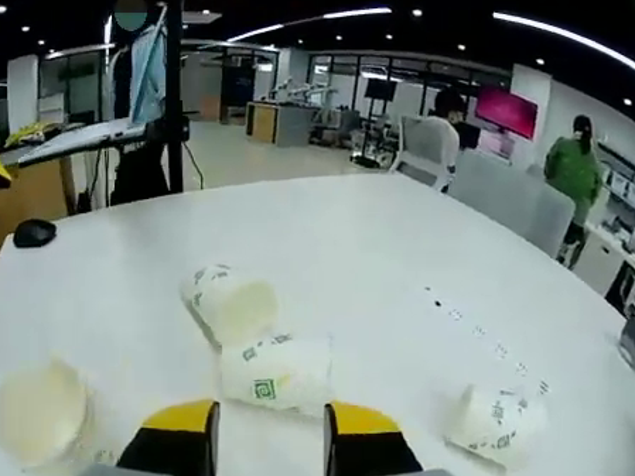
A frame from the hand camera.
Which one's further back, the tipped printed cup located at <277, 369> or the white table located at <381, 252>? white table
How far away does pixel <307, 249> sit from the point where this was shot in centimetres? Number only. 46.7
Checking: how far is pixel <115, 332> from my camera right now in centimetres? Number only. 24.4
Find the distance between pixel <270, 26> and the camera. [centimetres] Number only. 472.8
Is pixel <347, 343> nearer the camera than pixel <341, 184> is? Yep.
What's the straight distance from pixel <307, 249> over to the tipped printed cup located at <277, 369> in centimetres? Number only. 28.4
